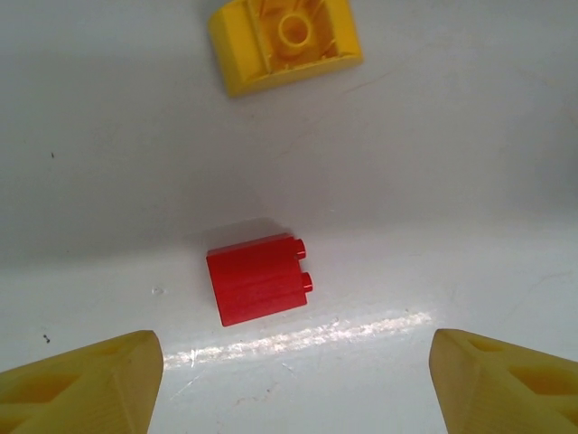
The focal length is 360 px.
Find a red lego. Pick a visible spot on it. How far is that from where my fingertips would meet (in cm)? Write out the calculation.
Where the fingertips would meet: at (295, 348), depth ≈ 9.4 cm
Red lego: at (257, 278), depth ≈ 15.3 cm
Forward = object depth − fingertip depth = 15.3 − 9.4 = 5.9 cm
Right of the fingertips ≈ -1.5 cm
Down from the fingertips ≈ -0.8 cm
Distance = √(forward² + right² + down²) = √(5.9² + (-1.5)² + (-0.8)²) = 6.1 cm
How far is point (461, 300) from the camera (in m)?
0.191
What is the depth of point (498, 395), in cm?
6.5
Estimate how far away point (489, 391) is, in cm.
6.7
